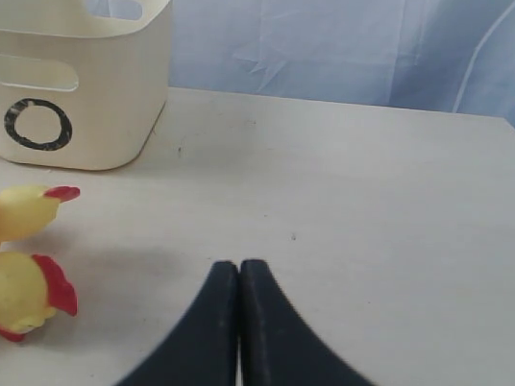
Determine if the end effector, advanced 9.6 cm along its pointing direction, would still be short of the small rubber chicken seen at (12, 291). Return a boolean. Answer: true
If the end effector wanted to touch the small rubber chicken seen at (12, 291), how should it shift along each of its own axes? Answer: left by 13.8 cm, down by 10.2 cm, forward by 15.0 cm
